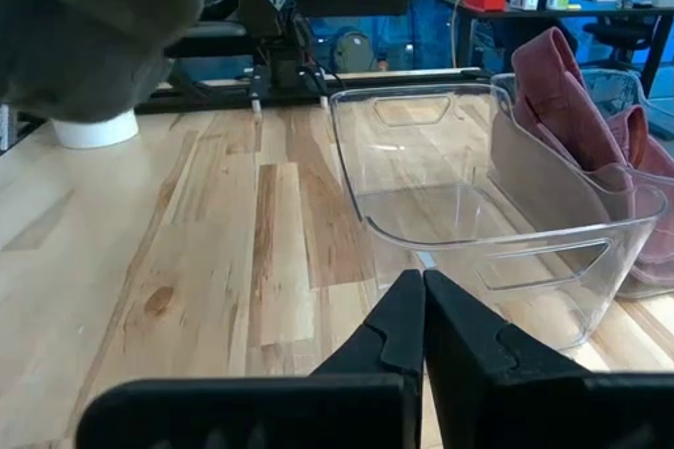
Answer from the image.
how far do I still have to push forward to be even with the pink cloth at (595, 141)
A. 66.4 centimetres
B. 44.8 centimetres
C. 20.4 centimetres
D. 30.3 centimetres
C
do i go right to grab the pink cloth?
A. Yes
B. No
A
